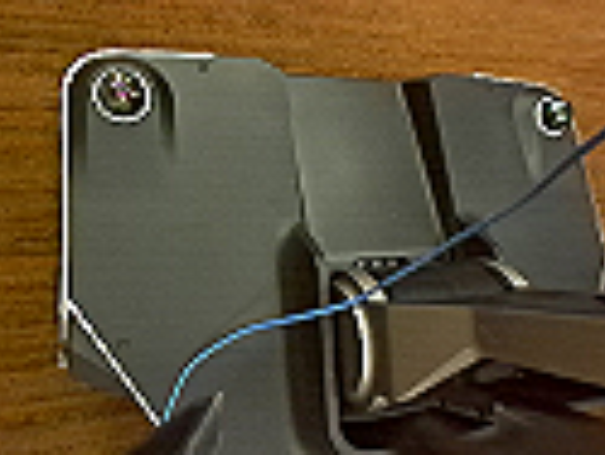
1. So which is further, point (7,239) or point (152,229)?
point (7,239)
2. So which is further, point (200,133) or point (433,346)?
point (200,133)
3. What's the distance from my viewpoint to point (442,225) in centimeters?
roughly 54.6 cm
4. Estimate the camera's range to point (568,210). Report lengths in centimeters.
roughly 60.4 cm
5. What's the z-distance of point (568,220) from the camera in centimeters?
roughly 60.0 cm
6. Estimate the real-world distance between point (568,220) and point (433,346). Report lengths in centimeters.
roughly 39.1 cm
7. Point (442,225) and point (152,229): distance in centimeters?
roughly 34.2 cm
